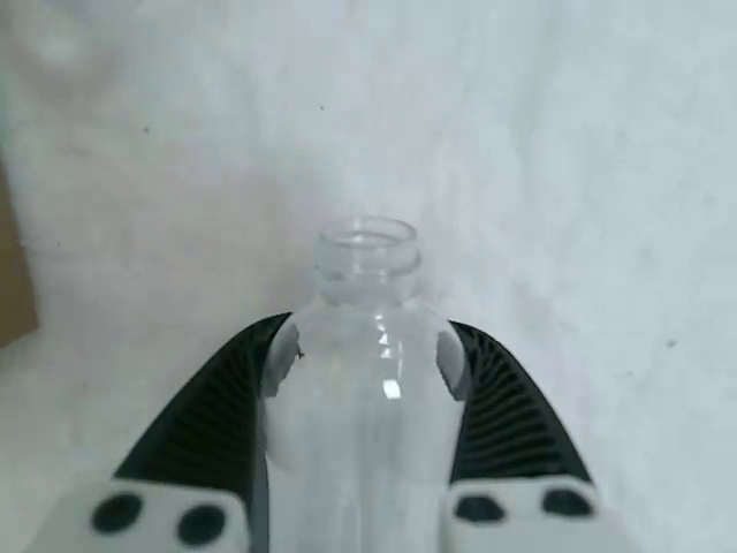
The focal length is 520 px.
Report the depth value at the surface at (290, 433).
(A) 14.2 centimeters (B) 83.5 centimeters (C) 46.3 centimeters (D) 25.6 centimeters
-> (A) 14.2 centimeters
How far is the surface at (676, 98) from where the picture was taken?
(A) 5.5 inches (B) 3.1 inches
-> (A) 5.5 inches
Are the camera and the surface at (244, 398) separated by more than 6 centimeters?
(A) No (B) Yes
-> (B) Yes
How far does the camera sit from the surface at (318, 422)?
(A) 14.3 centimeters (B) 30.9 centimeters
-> (A) 14.3 centimeters
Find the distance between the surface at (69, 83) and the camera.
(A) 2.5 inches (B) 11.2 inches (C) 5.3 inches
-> (C) 5.3 inches
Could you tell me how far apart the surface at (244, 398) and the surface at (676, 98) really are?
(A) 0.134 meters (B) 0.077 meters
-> (A) 0.134 meters
